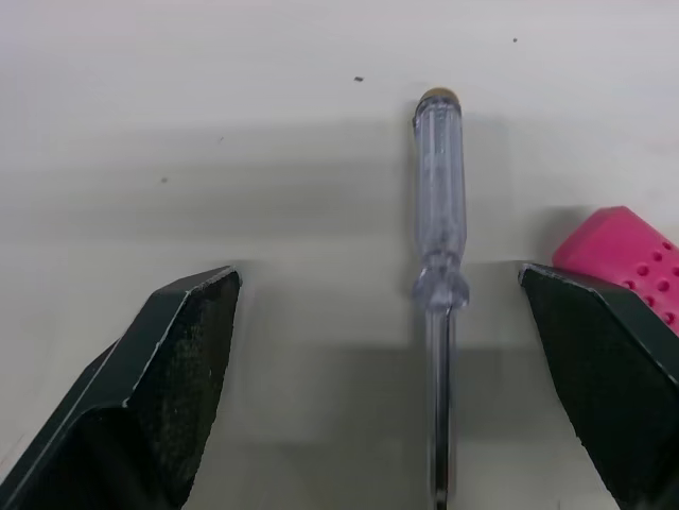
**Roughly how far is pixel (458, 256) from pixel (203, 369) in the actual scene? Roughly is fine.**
6 centimeters

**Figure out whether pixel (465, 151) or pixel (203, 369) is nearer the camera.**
pixel (203, 369)

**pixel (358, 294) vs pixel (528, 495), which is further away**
pixel (358, 294)

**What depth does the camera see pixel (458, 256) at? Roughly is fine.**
10 centimeters

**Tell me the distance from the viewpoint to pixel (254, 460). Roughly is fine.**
9 centimeters

